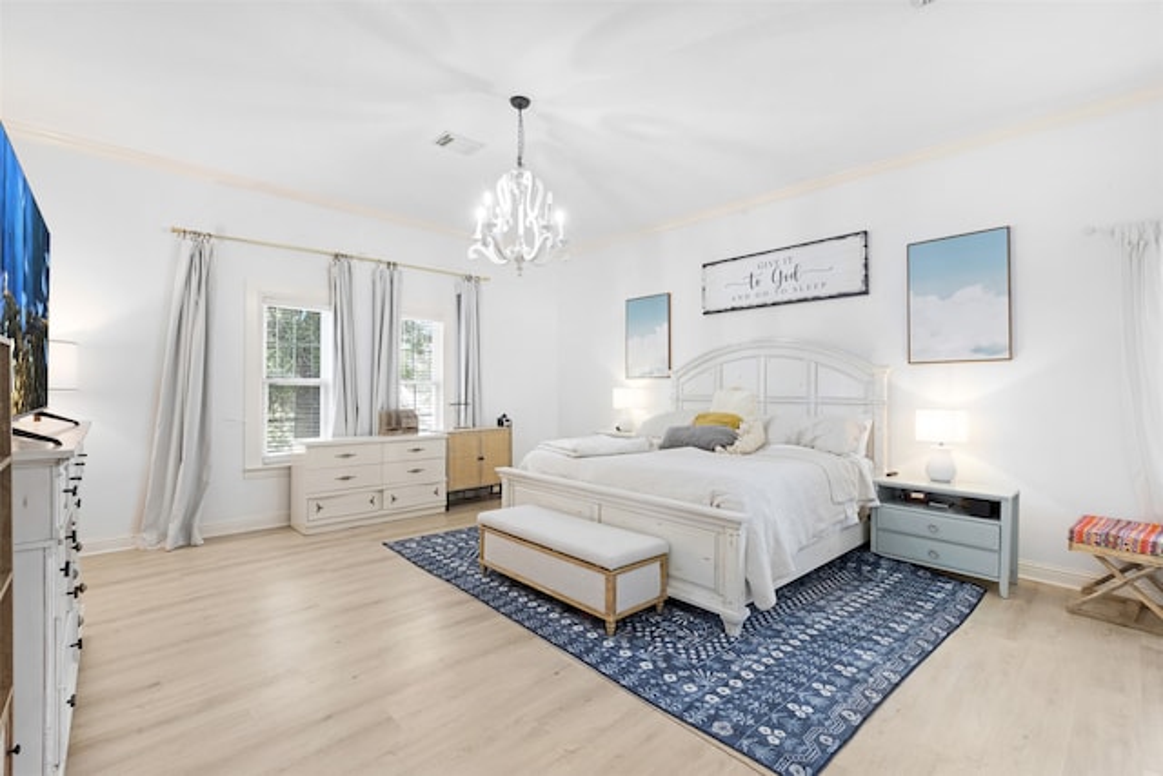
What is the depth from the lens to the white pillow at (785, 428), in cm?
412.9
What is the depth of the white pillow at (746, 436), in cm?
392.3
